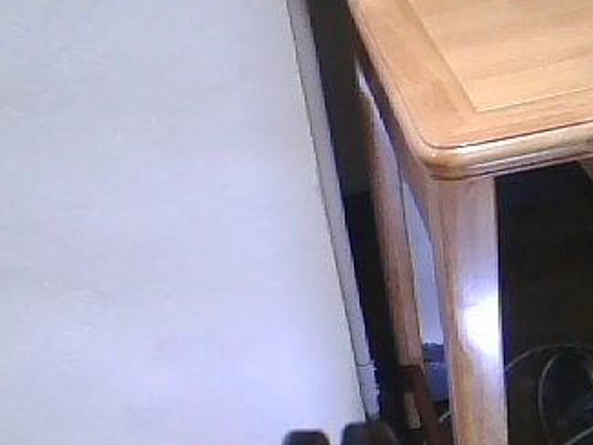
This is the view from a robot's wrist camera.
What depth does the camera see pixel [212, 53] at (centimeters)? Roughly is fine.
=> approximately 82 cm
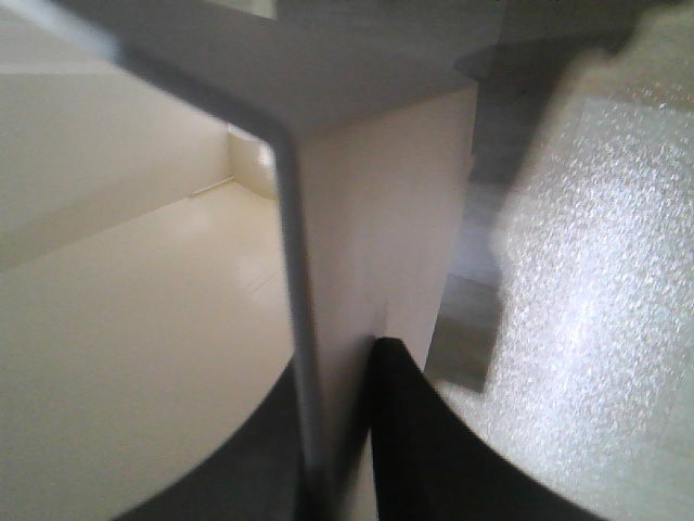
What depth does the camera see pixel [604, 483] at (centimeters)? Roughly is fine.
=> approximately 79 cm
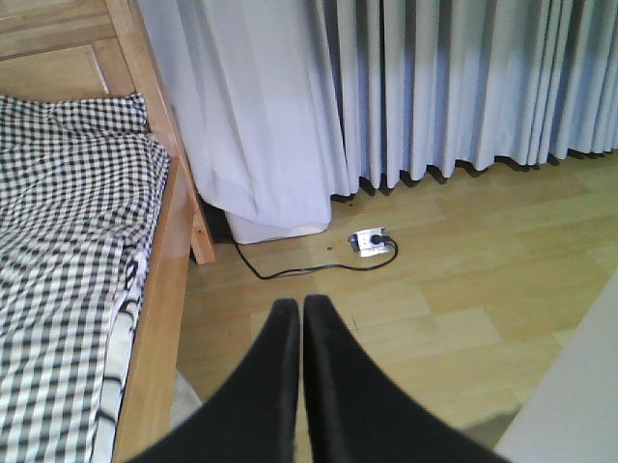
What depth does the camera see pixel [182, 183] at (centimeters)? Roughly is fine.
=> approximately 137 cm
